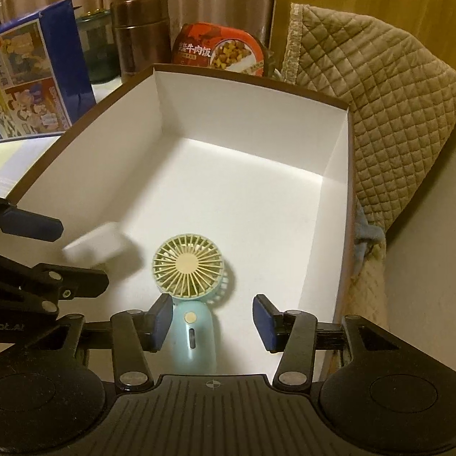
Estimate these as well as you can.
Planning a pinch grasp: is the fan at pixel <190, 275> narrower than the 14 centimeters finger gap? yes
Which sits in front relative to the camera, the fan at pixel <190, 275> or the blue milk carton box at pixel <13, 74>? the fan
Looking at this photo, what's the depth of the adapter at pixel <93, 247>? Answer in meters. 0.226 meters
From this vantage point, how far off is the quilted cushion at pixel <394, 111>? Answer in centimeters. 42.4 centimeters
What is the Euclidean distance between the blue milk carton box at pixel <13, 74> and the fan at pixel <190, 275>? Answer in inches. 15.8 inches
